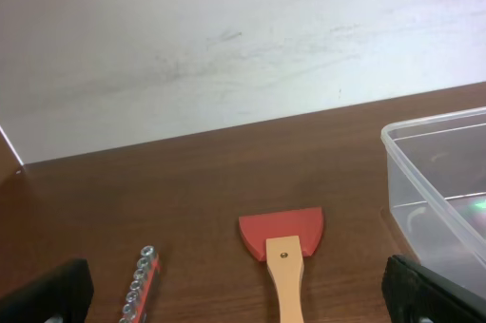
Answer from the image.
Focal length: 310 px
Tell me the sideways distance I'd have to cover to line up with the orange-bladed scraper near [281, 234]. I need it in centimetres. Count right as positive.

4.5

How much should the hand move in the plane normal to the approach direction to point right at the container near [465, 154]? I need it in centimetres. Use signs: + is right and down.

[22.4, 5.3]

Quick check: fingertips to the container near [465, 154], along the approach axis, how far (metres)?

0.207

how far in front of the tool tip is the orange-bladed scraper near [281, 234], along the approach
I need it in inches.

7.6

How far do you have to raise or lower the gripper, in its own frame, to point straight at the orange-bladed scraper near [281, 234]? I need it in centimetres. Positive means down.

14.0

